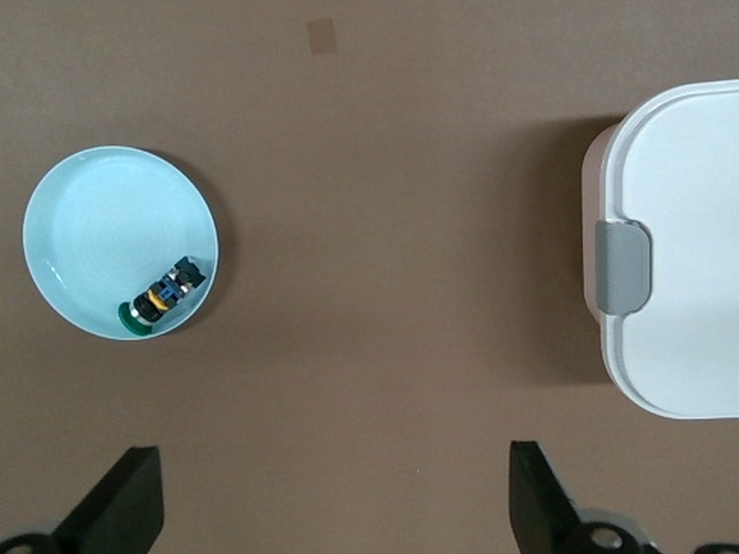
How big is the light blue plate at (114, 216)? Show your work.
Actual size ≈ 18.9 cm
Opposite edges: (23, 243), (217, 243)
Size in pixels = 217 - 23 = 194 px
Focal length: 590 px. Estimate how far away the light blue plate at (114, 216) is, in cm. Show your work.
Distance = focal length * actual size / size in pixels = 590 * 18.9 / 194 = 57.5 cm
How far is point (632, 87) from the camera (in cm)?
52.6
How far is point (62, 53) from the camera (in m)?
0.541
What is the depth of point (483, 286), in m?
0.562
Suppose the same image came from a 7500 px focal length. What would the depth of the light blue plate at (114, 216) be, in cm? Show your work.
Distance = focal length * actual size / size in pixels = 7500 * 18.9 / 194 = 730.7 cm
